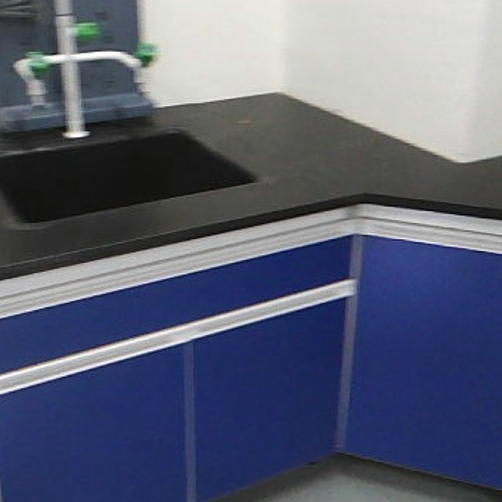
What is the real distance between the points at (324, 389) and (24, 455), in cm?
67.6
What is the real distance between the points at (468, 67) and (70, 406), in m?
1.057
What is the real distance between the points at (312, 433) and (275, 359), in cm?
27.0
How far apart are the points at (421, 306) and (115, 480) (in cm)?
72.2
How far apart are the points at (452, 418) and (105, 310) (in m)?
0.837
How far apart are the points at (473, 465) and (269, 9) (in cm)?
127.8
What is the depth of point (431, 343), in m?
1.565
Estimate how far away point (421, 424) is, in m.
1.636
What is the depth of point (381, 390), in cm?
163.7
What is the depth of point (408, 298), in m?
1.516
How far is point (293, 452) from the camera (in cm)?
167.7
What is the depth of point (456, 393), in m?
1.584
